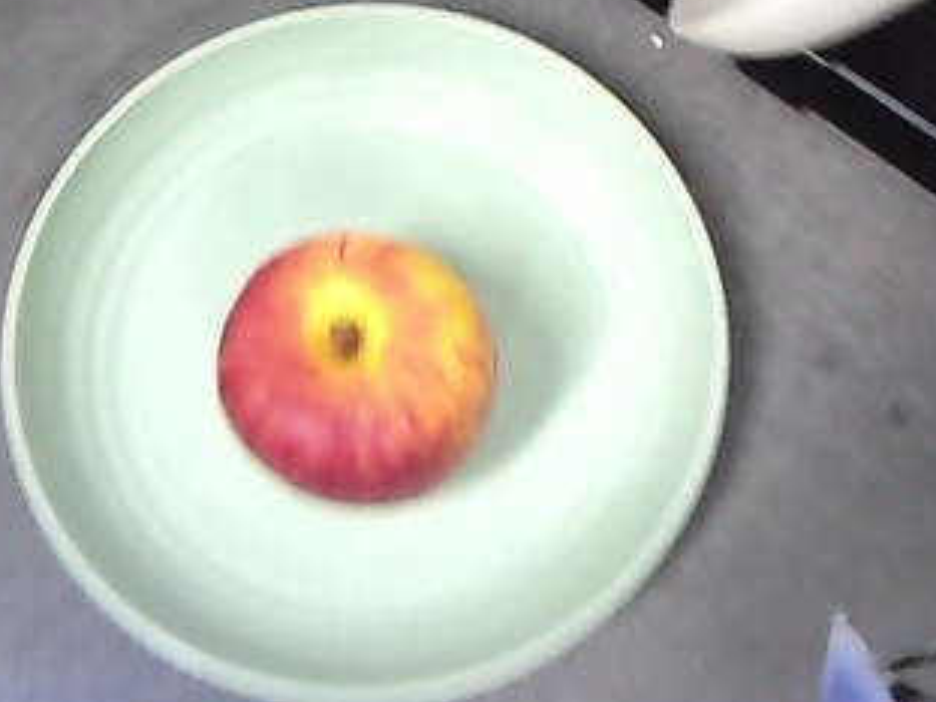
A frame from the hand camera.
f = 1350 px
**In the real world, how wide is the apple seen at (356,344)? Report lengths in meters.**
Best guess: 0.067 metres.

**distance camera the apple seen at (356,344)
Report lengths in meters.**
Roughly 0.324 metres.

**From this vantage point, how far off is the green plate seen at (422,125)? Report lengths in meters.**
0.399 metres or so.

